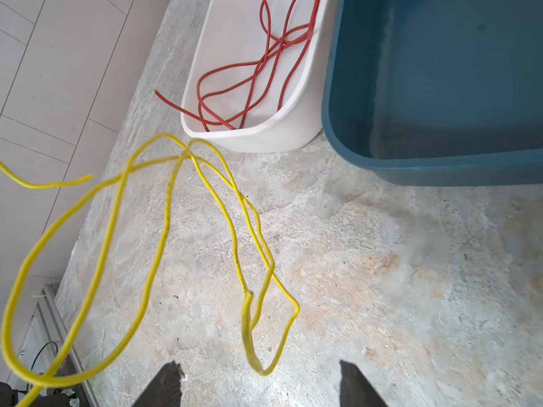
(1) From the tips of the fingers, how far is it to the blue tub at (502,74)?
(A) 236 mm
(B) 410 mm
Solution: (A) 236 mm
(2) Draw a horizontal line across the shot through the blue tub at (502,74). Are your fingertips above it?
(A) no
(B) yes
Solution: (A) no
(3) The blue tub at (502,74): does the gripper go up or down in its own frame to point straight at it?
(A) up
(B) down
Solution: (A) up
